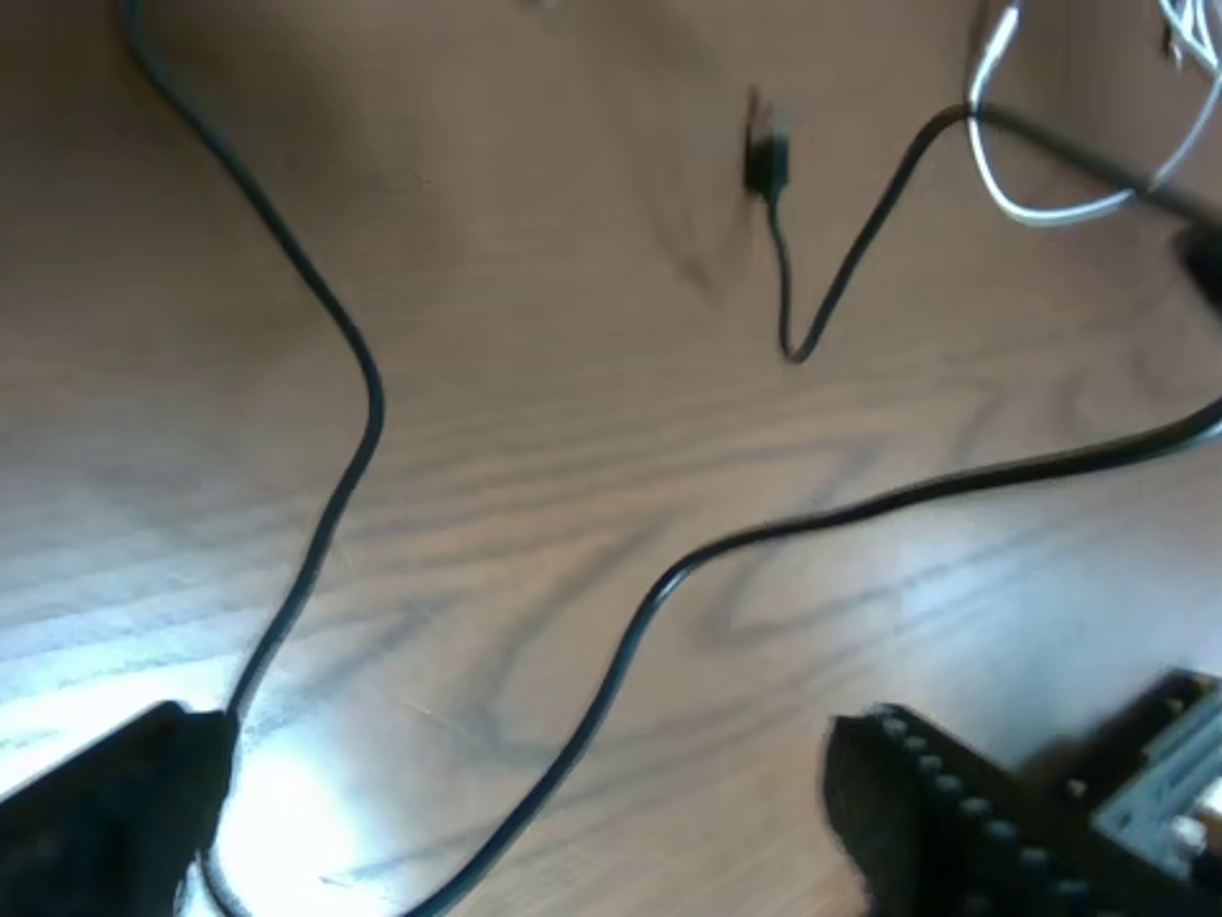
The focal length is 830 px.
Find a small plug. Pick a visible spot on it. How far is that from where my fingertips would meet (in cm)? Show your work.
Where the fingertips would meet: at (524, 753), depth: about 9.5 cm
Small plug: at (767, 136), depth: about 28.8 cm
Ahead = object depth - fingertip depth = 28.8 - 9.5 = 19.3 cm
Right of the fingertips: about 8.3 cm
Down from the fingertips: about -14.7 cm
Distance = sqrt(ahead^2 + right^2 + down^2) = sqrt(19.3^2 + 8.3^2 + (-14.7)^2) = 25.6 cm
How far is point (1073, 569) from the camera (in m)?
0.42
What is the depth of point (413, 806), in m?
0.24
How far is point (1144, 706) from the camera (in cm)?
46.9
